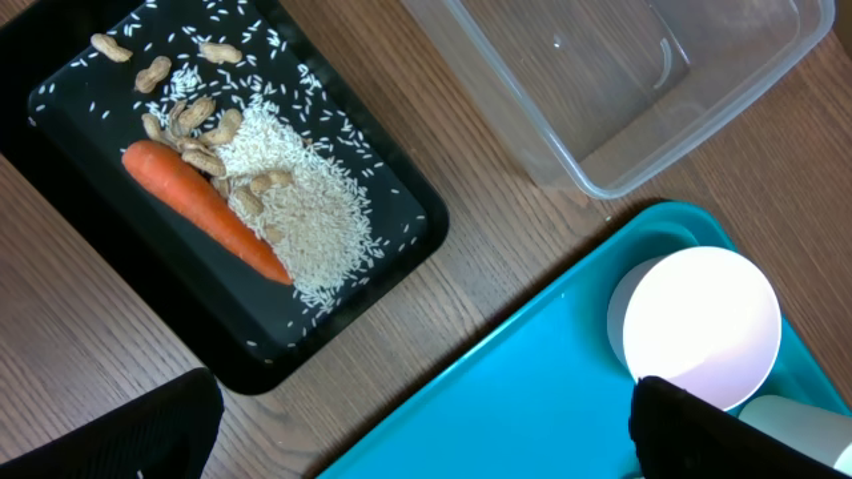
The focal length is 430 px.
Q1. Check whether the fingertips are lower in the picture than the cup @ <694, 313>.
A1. Yes.

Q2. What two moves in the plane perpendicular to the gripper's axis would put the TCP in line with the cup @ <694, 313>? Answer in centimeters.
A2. Shift 20.7 cm to the right and 12.5 cm down.

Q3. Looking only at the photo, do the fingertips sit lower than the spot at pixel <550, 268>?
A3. Yes.

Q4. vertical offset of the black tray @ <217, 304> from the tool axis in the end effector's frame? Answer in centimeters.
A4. Move the gripper 10.6 cm down.

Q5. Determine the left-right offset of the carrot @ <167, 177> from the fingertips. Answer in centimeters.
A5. I'd say 16.9 cm to the left.

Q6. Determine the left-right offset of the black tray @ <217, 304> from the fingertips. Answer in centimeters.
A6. I'd say 15.1 cm to the left.

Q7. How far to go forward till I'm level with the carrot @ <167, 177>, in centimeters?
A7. Approximately 19.7 cm.

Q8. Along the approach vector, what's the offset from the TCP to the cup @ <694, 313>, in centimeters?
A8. The cup @ <694, 313>: 20.3 cm.

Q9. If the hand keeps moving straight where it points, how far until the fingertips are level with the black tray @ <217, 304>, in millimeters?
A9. Close to 187 mm.

